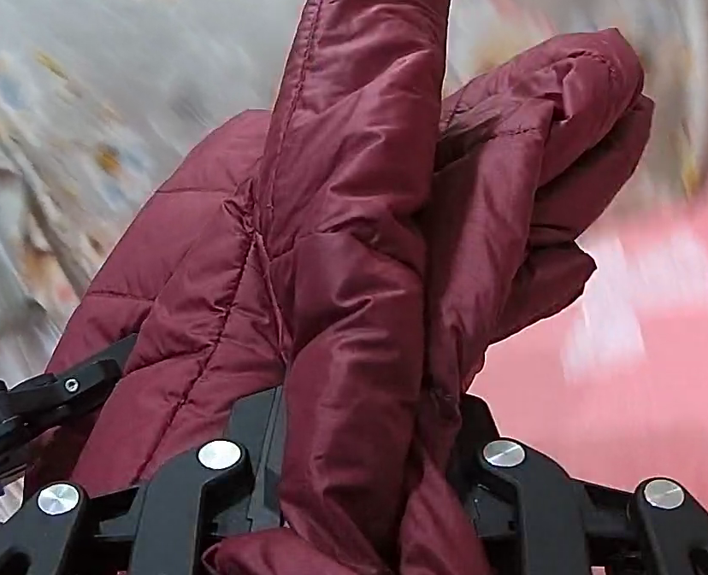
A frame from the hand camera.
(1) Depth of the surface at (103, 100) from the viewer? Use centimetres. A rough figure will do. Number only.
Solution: 77
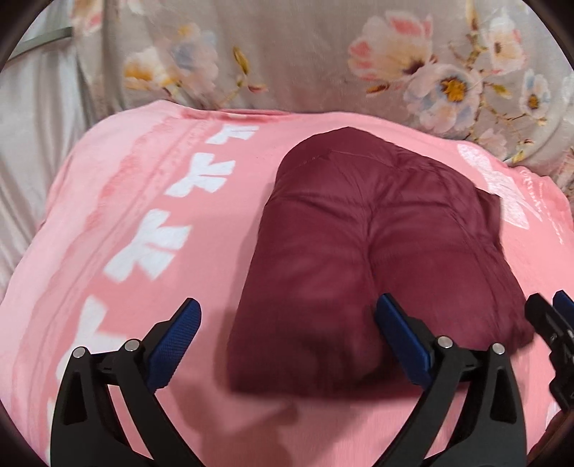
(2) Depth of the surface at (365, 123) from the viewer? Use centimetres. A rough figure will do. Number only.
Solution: 40
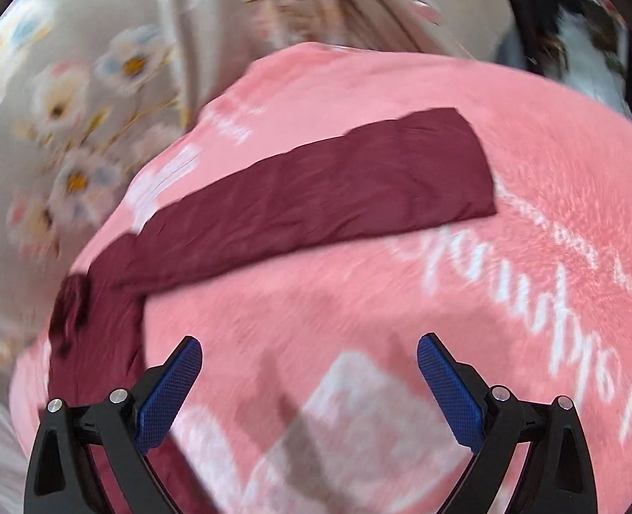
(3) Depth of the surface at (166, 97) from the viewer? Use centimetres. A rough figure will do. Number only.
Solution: 48
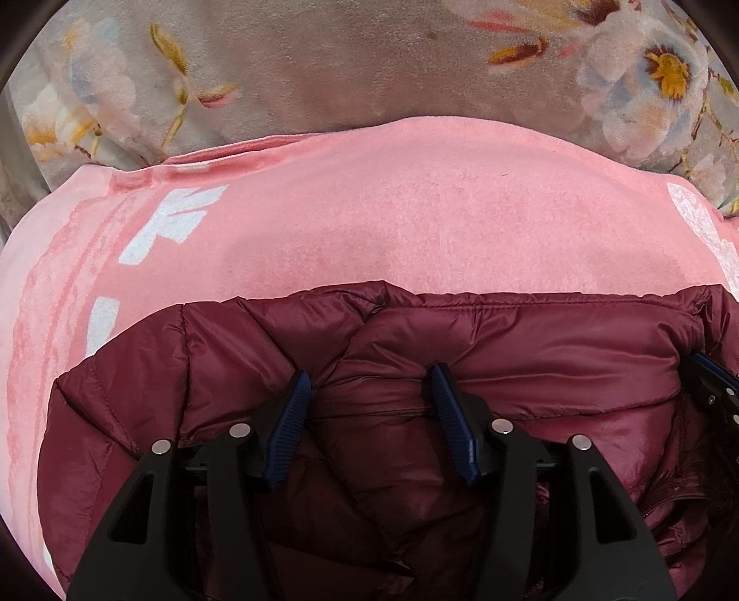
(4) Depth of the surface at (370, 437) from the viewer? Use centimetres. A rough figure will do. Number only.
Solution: 9
